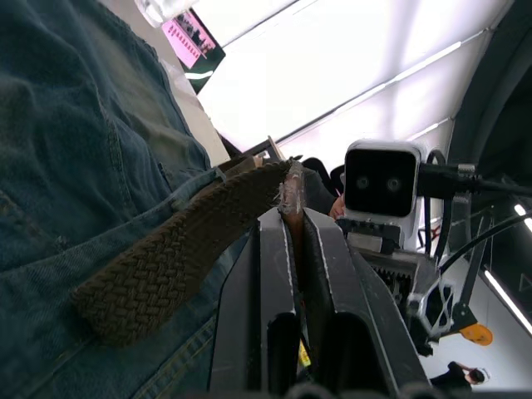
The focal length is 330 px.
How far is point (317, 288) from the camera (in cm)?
6.8
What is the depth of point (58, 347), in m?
0.14
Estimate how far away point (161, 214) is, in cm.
25.2
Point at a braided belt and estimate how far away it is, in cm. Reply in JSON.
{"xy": [179, 262], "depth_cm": 16.0}
